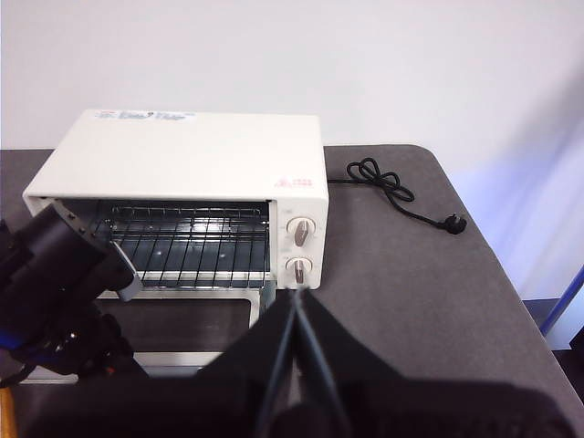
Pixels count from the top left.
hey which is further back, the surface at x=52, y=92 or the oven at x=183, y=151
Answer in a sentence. Of the surface at x=52, y=92 and the oven at x=183, y=151, the one sitting further away is the surface at x=52, y=92.
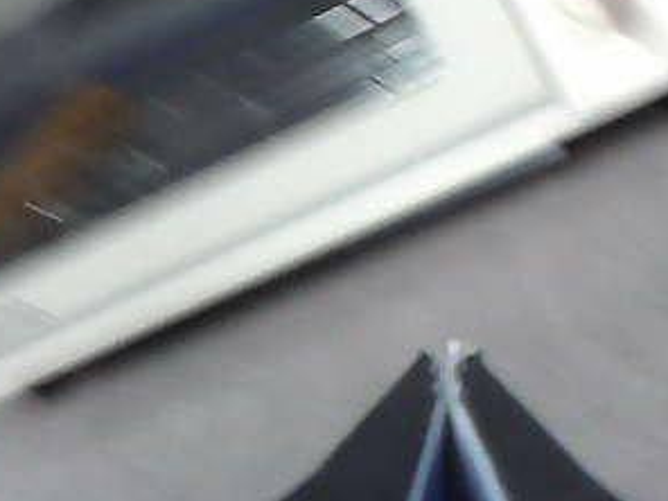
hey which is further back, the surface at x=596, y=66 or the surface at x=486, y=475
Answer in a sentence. Of the surface at x=596, y=66 and the surface at x=486, y=475, the one sitting further away is the surface at x=596, y=66.
